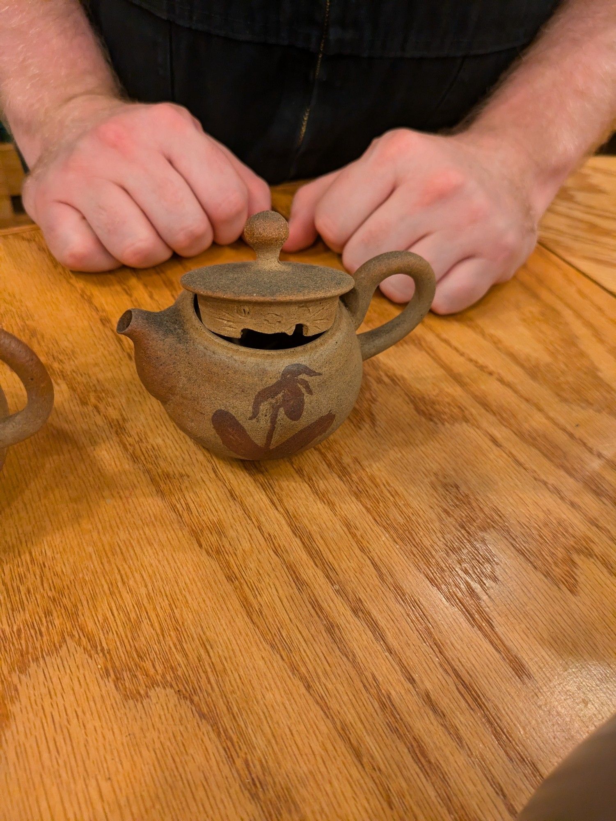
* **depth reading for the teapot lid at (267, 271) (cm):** 32.1
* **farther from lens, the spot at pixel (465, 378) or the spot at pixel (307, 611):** spot at pixel (465, 378)
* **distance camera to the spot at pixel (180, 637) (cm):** 30.5
